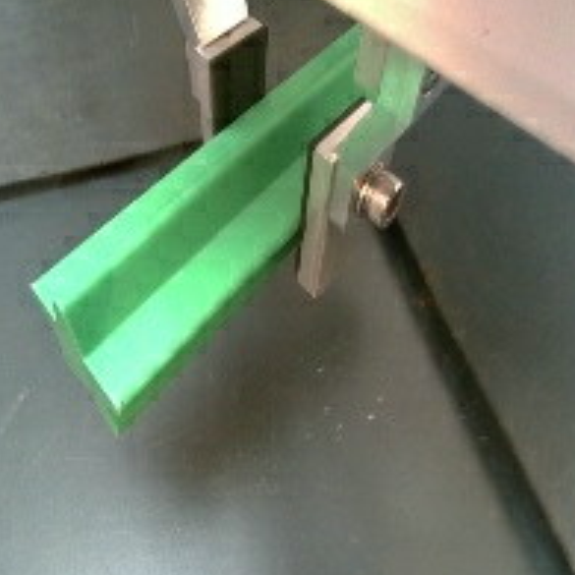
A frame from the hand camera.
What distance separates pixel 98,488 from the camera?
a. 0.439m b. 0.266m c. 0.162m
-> c
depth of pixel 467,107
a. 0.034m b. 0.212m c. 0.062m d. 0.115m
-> b
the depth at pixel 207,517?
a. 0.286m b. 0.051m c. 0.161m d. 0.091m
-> c
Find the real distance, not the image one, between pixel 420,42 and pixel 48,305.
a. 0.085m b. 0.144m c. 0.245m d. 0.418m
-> a
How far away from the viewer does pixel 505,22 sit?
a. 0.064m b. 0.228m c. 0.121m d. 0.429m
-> a
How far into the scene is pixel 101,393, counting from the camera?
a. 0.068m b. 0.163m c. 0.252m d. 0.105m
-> d
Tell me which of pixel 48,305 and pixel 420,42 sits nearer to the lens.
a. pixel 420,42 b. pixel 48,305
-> a
